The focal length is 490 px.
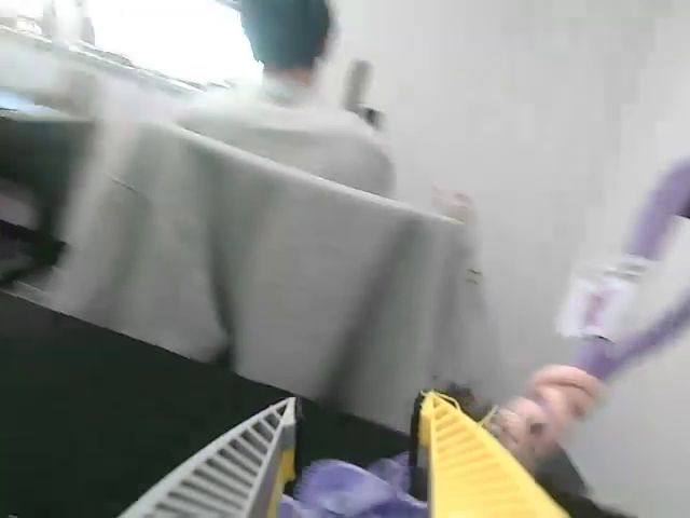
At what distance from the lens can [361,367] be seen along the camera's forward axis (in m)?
0.687

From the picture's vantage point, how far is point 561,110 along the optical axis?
1.729 metres

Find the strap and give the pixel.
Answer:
(646, 247)

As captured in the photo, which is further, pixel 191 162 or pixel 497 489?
pixel 191 162

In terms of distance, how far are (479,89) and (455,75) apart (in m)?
0.102

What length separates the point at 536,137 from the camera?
180.4 centimetres

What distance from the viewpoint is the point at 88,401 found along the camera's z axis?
0.427m

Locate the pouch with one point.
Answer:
[345,488]

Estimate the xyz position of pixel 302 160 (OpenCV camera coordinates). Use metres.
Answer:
(-0.040, -0.123, 0.638)

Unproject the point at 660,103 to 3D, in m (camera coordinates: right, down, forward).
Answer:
(0.945, -0.437, 1.419)

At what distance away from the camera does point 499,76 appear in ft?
5.907

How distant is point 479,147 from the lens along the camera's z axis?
1.865 metres

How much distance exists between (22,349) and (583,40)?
1.830m

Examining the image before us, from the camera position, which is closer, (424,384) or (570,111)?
(424,384)

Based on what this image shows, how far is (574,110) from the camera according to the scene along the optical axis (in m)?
1.707

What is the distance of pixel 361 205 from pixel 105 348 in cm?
33.7

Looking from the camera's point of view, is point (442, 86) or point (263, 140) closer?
point (263, 140)

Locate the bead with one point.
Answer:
(555, 387)

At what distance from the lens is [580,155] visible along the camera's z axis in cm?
172.2

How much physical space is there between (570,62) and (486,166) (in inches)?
17.24
